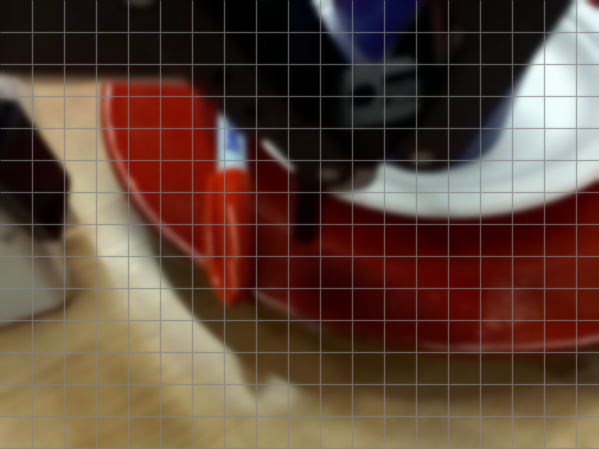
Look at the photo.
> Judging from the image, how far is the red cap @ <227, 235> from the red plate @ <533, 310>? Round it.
9 centimetres or so.
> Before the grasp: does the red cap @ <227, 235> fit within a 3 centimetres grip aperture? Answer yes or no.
yes
